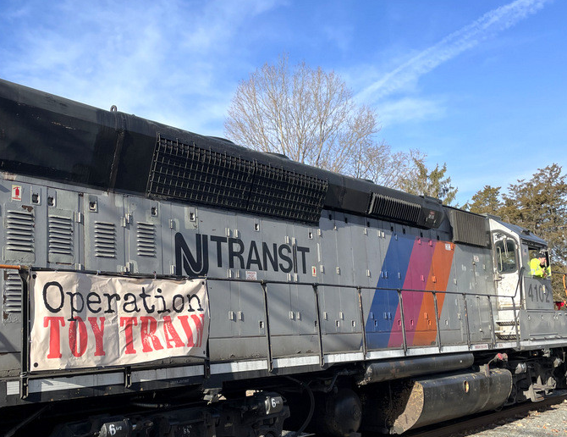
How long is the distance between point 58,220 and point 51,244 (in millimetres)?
254

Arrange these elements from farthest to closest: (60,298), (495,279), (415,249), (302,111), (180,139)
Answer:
(302,111)
(495,279)
(415,249)
(180,139)
(60,298)

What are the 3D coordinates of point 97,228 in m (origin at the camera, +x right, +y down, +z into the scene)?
(-1.95, 0.10, 6.31)

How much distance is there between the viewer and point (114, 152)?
6.47 metres

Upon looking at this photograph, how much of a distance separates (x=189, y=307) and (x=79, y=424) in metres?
1.65

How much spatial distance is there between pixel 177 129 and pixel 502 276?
30.9 ft

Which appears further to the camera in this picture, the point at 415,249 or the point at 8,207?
the point at 415,249

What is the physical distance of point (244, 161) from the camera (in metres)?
8.11

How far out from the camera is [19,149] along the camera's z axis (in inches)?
223

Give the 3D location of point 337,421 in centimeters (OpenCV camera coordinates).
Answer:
(79, 300, 908)

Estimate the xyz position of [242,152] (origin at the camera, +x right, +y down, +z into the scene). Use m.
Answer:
(-0.55, -0.86, 8.16)

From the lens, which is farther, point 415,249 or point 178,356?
point 415,249

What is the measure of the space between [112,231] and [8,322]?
5.05 feet

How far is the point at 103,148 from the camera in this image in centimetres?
637

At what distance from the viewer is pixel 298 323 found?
8364 mm

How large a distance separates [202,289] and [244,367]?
1106 mm

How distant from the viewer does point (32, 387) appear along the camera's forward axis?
483 centimetres

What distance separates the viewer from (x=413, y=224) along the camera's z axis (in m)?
11.9

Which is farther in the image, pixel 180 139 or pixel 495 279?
pixel 495 279

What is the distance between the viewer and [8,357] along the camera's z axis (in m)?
5.22

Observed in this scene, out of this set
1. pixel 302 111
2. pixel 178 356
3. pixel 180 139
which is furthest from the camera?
pixel 302 111

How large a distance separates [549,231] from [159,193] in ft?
116

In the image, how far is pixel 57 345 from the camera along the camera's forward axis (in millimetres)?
5069
